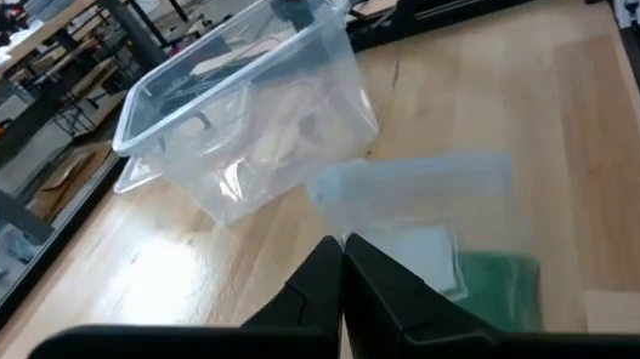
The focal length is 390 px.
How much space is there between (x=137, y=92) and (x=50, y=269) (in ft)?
1.07

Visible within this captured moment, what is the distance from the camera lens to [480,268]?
0.28 m

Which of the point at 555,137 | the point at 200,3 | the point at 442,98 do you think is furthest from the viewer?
the point at 200,3

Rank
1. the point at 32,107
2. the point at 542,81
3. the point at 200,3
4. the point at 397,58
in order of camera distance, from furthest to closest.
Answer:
the point at 200,3, the point at 32,107, the point at 397,58, the point at 542,81

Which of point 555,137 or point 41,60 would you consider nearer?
point 555,137

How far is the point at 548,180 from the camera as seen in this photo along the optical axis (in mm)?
308

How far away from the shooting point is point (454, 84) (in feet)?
1.45

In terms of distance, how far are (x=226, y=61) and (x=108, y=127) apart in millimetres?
2212

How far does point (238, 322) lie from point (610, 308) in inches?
10.59

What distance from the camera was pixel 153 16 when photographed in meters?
4.31

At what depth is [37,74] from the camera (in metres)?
2.48

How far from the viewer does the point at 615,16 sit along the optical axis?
39.9 centimetres

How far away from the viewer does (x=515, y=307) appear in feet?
0.82

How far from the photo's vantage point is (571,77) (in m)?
0.37

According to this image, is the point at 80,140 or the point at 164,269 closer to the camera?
the point at 164,269

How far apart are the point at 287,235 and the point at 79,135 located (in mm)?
2622

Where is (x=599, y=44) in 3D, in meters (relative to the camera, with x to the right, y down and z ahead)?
(0.265, -0.128, 0.386)

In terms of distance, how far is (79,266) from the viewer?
54.0cm

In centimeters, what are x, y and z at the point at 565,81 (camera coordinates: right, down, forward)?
(22.5, -9.0, 37.2)

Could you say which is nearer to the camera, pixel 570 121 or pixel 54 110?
pixel 570 121

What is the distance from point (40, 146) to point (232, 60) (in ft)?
8.25

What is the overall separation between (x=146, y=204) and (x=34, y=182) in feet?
6.72

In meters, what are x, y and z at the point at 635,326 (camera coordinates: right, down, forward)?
(0.172, 0.081, 0.221)
